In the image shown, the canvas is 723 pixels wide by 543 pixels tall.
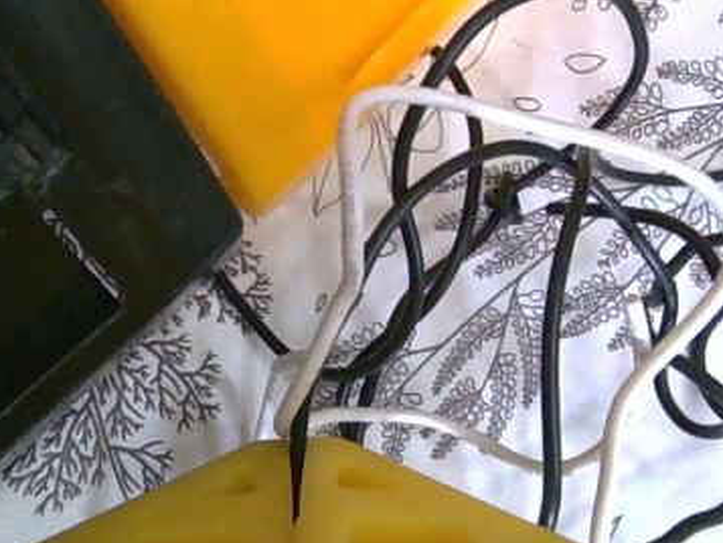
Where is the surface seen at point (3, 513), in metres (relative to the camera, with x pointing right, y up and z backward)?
(-0.048, -0.032, -0.104)

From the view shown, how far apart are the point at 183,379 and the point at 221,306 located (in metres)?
0.012

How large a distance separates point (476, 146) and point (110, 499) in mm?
73

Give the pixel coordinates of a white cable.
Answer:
(541, 126)

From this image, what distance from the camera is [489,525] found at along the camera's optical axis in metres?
0.074

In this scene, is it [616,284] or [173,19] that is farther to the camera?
[616,284]

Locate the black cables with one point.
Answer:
(553, 317)

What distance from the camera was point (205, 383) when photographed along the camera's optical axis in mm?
112

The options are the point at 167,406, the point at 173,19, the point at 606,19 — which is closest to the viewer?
the point at 173,19

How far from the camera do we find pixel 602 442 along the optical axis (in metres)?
0.120

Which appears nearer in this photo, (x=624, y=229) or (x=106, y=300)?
(x=106, y=300)

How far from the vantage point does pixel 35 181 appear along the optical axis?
66 millimetres

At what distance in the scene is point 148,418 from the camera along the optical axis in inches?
4.31

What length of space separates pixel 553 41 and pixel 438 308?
1.94 inches

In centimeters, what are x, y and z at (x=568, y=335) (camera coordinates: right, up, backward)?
(3.1, -0.9, -12.4)

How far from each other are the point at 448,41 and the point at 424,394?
0.053m

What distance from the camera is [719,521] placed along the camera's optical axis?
0.124 meters

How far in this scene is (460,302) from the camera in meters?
0.121

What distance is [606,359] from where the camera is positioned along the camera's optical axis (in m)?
0.125
